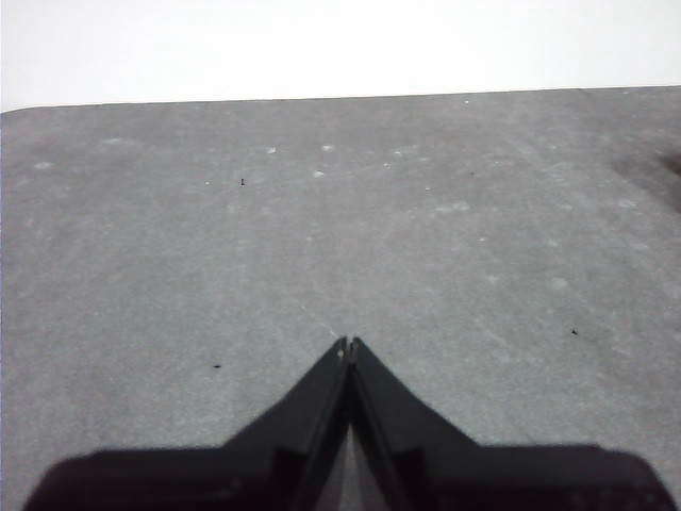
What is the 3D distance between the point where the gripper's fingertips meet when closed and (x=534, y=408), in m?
0.164

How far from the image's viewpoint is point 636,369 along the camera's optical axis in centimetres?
27.7

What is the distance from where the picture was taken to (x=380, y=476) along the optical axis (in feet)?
0.276

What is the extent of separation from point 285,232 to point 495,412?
21.8 centimetres

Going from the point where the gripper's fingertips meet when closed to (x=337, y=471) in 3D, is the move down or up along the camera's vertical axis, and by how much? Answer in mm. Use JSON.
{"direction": "down", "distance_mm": 24}

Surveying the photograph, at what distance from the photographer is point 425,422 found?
0.284ft

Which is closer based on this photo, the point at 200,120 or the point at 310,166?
the point at 310,166

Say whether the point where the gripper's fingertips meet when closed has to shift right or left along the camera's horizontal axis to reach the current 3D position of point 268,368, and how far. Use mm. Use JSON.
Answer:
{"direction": "left", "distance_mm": 45}

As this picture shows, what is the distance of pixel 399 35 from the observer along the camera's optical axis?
667 millimetres

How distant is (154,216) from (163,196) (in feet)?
0.128

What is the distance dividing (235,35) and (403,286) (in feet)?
1.544

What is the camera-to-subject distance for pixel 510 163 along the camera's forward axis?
1.699 ft

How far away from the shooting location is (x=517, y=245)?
1.261 feet

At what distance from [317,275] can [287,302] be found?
0.036m

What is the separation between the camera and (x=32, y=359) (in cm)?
27.9

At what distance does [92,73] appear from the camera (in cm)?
63.9

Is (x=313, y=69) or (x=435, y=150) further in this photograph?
(x=313, y=69)

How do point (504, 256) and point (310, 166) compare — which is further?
point (310, 166)

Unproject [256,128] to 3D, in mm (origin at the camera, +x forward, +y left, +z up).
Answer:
(598, 113, 158)

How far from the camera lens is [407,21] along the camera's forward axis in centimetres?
65.8

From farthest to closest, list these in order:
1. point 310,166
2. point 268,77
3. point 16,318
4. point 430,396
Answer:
point 268,77 → point 310,166 → point 16,318 → point 430,396

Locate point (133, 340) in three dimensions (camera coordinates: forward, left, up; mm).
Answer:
(292, 129, -51)

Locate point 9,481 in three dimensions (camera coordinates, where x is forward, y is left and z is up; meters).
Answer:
(0.217, 0.153, -0.102)

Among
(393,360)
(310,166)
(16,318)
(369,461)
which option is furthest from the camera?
(310,166)

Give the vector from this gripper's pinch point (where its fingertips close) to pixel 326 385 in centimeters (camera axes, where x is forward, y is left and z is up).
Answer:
(-3.2, 0.5, 0.0)

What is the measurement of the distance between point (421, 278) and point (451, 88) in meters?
0.469

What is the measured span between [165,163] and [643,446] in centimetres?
47.0
